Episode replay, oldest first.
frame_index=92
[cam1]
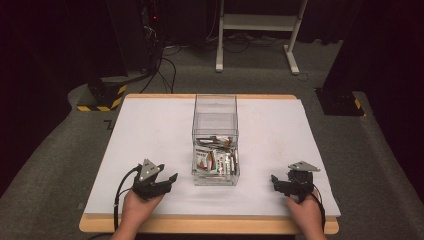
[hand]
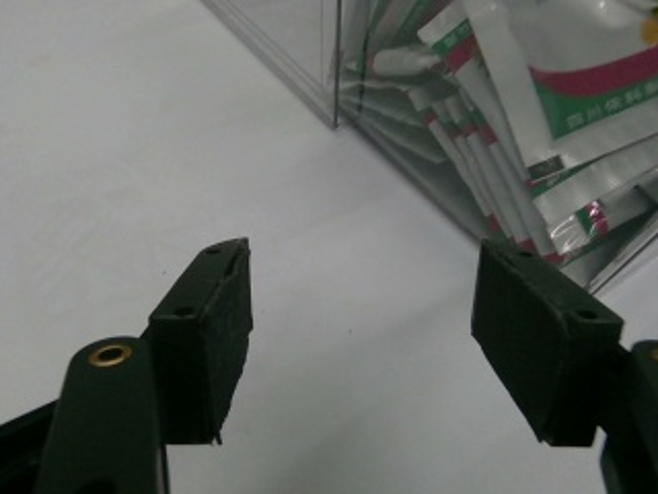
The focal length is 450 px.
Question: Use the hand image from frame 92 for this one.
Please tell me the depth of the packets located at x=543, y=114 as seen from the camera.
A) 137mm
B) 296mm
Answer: A

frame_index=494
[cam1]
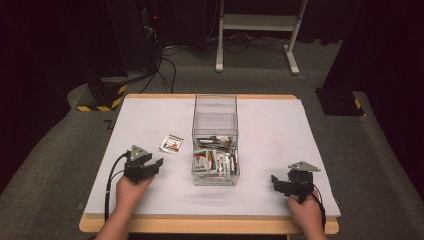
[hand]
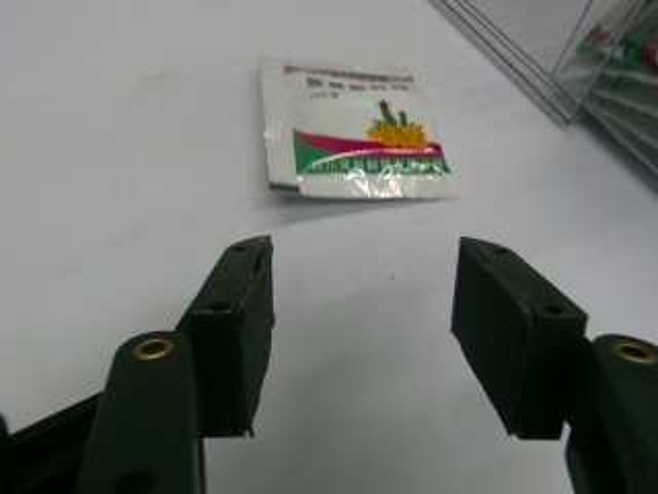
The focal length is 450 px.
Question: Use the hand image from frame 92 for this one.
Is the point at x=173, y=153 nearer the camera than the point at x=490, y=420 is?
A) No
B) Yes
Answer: A

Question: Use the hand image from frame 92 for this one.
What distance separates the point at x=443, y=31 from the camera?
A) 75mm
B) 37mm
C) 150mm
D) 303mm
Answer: C

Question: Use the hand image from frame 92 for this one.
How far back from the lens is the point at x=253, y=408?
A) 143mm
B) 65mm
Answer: A

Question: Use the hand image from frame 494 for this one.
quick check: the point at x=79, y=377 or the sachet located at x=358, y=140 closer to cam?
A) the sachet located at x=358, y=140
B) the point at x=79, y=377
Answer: B

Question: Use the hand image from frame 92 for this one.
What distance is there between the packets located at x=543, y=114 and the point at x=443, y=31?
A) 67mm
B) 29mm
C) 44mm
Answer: C

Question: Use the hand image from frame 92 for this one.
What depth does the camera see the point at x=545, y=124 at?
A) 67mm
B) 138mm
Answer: B

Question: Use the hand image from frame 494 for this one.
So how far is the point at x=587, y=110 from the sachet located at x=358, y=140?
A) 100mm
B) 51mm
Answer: A

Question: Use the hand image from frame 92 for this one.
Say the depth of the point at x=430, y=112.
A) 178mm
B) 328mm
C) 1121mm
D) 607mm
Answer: A

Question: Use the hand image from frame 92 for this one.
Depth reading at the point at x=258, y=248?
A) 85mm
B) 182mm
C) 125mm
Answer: B

